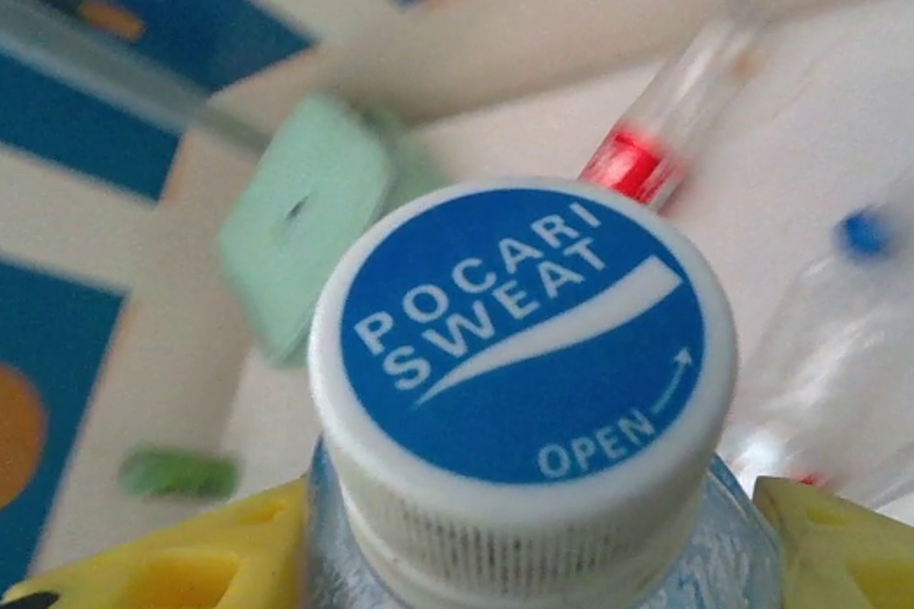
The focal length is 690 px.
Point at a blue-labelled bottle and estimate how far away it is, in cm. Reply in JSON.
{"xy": [532, 523], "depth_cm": 5.3}
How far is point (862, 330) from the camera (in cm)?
39.5
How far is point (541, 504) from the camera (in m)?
0.05
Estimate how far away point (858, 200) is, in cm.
42.2
